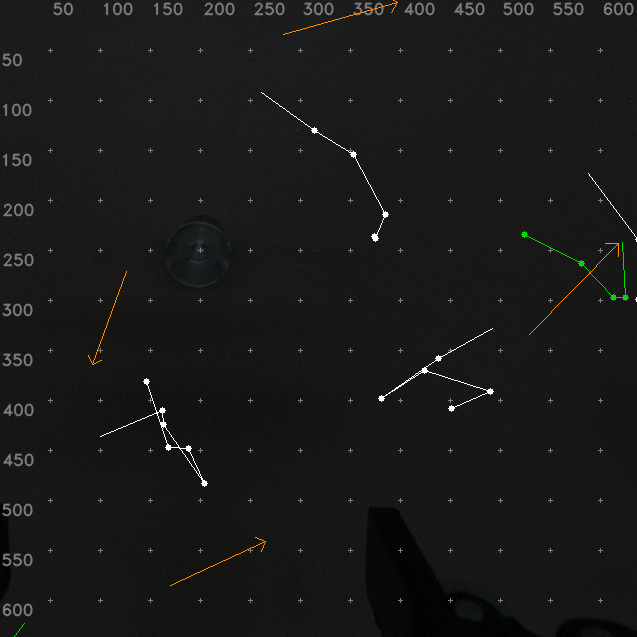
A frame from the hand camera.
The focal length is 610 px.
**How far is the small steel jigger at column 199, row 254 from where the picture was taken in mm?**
439

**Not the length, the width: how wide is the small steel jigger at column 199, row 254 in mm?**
48

